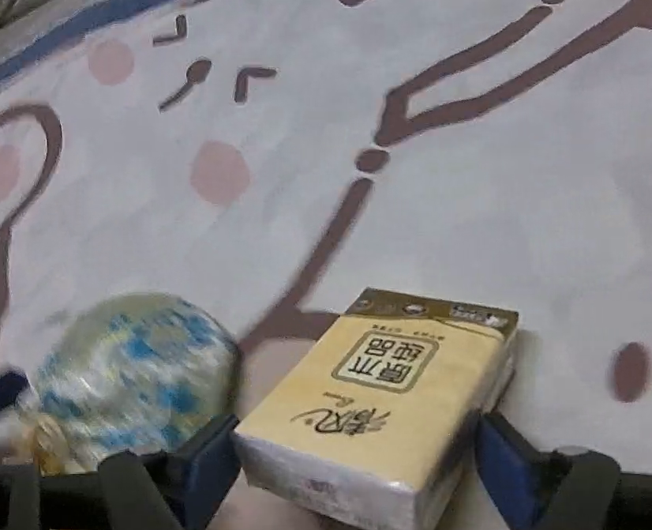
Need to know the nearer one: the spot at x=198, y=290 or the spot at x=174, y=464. the spot at x=174, y=464
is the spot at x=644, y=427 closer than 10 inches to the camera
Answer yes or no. yes
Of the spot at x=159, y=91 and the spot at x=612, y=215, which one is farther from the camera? the spot at x=159, y=91
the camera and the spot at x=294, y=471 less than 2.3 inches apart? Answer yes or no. no
